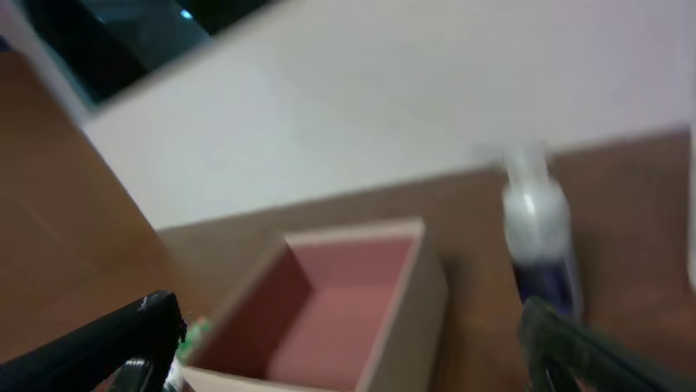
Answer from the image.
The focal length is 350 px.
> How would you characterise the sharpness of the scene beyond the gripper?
The scene beyond the gripper is noticeably blurred and out of focus.
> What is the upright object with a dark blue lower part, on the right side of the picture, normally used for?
Holding liquids.
> At what distance from the camera does the point at (541, 240) appear in cm? Number only.
24.7
> Relative to the hand, does the point at (541, 240) fall on the left or right?
right
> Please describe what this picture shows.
Beyond the dark fingers of a gripper, an open pale box with a pinkish interior and an upright bottle stand on a brown surface in front of a white wall.
